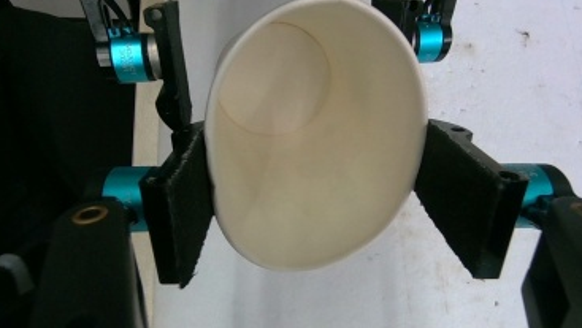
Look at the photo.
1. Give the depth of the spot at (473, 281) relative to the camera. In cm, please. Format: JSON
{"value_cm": 20.8}
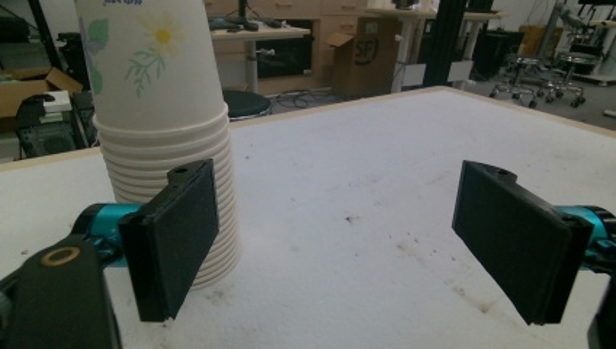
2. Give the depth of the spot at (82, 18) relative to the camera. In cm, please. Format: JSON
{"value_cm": 13.7}
